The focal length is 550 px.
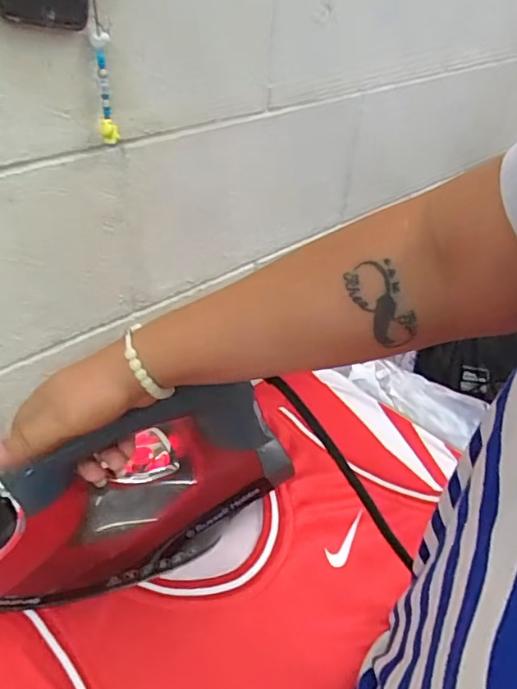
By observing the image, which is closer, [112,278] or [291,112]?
[112,278]

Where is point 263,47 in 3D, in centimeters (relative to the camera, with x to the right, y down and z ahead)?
(0.6, -34.6, 64.3)

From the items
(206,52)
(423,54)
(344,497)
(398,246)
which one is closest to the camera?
(398,246)

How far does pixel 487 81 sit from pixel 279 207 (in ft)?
2.00

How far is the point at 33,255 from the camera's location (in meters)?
0.55

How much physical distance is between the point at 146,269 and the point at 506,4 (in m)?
0.80

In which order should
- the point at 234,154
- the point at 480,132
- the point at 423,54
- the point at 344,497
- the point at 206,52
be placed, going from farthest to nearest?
1. the point at 480,132
2. the point at 423,54
3. the point at 234,154
4. the point at 206,52
5. the point at 344,497

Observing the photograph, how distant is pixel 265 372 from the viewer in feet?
1.25

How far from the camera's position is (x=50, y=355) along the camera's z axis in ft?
2.04

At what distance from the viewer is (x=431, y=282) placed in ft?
1.05

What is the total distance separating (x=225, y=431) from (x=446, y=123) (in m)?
0.91

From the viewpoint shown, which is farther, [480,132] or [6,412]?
[480,132]

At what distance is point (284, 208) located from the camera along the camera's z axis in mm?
814

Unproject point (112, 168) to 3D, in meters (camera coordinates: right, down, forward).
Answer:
(-0.151, -0.182, 0.563)

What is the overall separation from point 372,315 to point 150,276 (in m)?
0.41

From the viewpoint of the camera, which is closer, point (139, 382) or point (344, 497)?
point (139, 382)

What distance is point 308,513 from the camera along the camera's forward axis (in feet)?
1.71

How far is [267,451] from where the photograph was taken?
0.48 metres

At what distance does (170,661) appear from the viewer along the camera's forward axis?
0.41m

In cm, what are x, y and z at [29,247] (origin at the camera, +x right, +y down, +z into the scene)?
(-22.9, -9.7, 54.1)

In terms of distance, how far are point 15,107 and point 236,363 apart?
1.001ft

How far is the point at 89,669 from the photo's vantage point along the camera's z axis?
1.308 feet
